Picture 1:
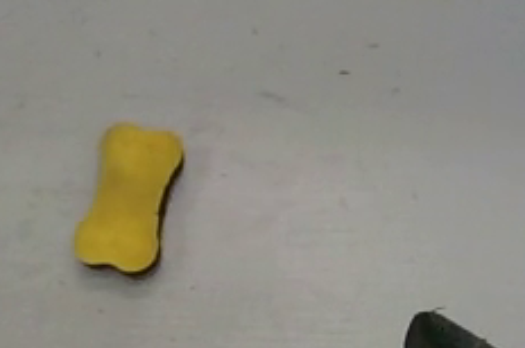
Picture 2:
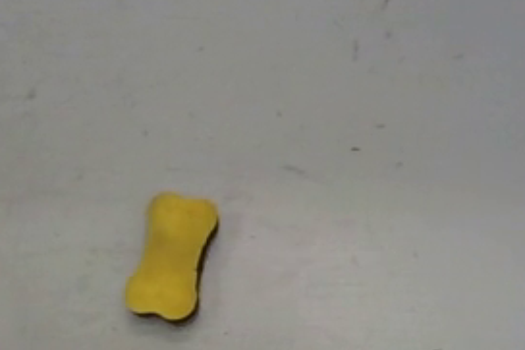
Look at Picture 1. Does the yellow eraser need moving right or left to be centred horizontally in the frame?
right
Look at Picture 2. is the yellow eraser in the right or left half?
left
